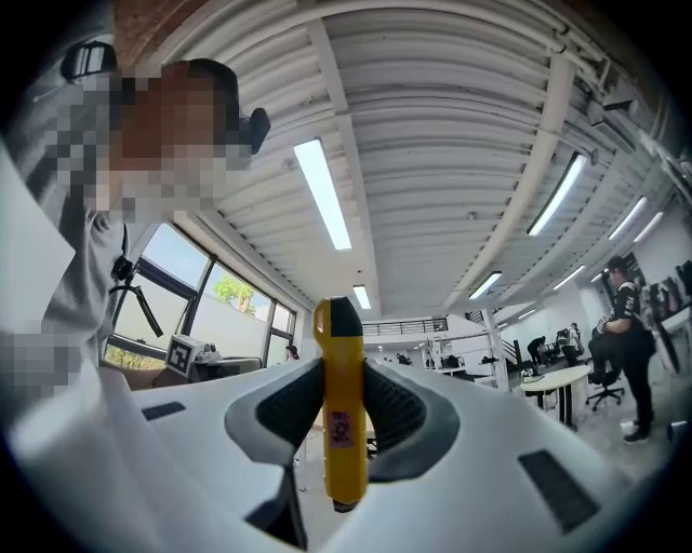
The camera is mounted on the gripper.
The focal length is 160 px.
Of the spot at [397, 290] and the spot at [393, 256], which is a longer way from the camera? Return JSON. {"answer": "spot at [397, 290]"}
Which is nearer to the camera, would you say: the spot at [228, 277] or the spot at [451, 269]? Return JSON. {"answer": "spot at [228, 277]"}
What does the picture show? A fisheye view from a gripper holding an object up in a bright, white-ceilinged workspace with people around.
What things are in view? Gripper, yellow and black tool, people, windows, tables, office chair, ceiling lights
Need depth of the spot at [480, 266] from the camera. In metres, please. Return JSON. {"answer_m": 2.37}
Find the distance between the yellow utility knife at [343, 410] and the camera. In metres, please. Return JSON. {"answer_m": 0.09}
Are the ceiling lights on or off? The ceiling lights are on.
